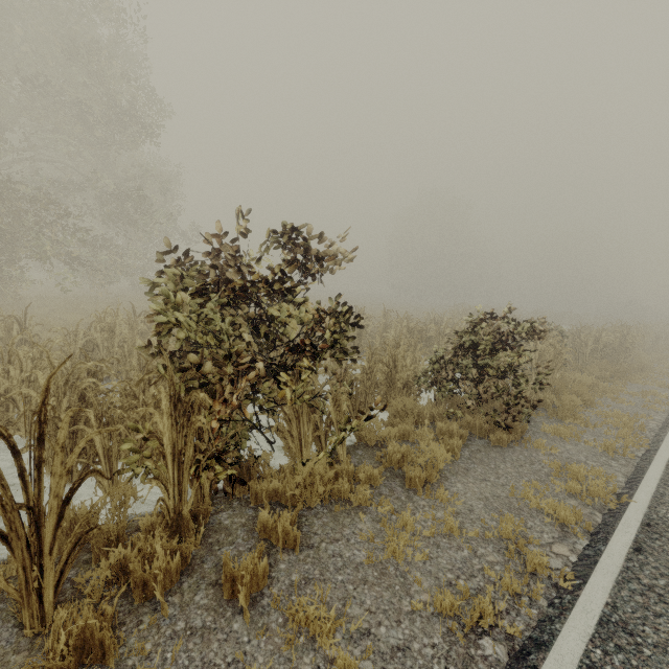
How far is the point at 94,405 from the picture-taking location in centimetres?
424

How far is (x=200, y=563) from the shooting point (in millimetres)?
3246

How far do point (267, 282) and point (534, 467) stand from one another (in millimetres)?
5341

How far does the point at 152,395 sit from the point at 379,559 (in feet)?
12.5

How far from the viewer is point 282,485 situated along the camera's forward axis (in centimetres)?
424

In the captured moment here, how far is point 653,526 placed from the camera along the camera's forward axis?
413 centimetres

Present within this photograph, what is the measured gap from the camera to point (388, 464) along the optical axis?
5258 millimetres

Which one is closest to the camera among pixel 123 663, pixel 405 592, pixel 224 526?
pixel 123 663

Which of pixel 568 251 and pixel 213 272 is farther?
pixel 568 251

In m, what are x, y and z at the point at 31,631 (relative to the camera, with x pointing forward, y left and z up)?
(2.49, 2.25, -2.22)

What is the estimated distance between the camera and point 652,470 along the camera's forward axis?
5570 mm

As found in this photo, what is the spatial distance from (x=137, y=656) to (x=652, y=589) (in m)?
4.54

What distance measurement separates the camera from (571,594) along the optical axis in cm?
314

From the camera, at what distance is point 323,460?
4.29 metres

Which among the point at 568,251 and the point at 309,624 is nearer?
the point at 309,624

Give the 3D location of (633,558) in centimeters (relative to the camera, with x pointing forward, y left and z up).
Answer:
(358, -320, -240)

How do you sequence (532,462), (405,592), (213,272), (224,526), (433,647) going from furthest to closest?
(532,462) > (213,272) > (224,526) > (405,592) > (433,647)

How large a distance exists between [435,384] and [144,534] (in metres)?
6.29

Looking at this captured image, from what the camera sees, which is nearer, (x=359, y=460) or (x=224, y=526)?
(x=224, y=526)

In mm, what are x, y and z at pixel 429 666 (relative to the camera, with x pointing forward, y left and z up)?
(2537, -718, -2517)

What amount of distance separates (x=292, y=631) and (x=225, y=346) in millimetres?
2519
